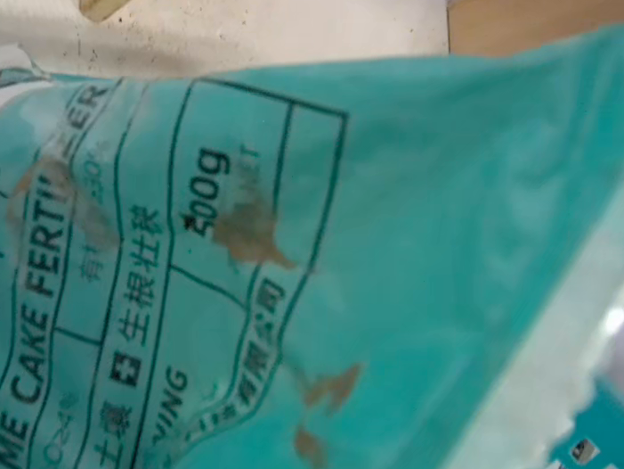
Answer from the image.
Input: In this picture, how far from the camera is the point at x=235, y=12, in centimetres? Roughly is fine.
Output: About 39 centimetres.
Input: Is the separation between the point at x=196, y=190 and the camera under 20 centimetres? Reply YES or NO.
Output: YES.
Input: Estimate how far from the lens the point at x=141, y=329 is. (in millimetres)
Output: Maybe 99 millimetres.
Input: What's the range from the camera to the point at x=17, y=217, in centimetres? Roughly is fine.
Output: The point at x=17, y=217 sits about 10 centimetres away.
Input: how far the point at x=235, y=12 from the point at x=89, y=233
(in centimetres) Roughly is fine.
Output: approx 33 centimetres
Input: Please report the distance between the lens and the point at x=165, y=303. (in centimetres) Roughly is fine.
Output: The camera is 10 centimetres from the point at x=165, y=303.
